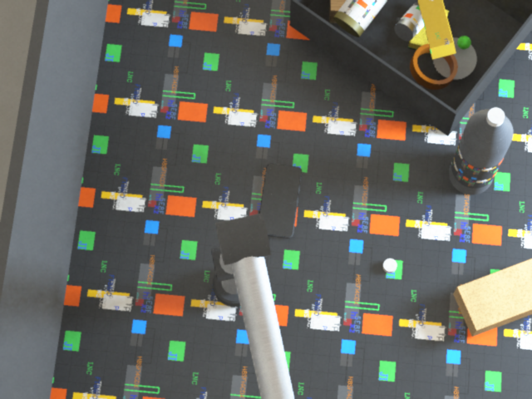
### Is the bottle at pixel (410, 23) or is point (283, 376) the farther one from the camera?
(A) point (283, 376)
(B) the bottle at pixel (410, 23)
(B) the bottle at pixel (410, 23)

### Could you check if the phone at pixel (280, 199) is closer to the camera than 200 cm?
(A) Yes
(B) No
(B) No

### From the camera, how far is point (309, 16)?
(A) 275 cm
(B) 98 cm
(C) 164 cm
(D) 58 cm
(A) 275 cm

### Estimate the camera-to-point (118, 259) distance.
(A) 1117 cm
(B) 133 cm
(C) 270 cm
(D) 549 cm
(C) 270 cm

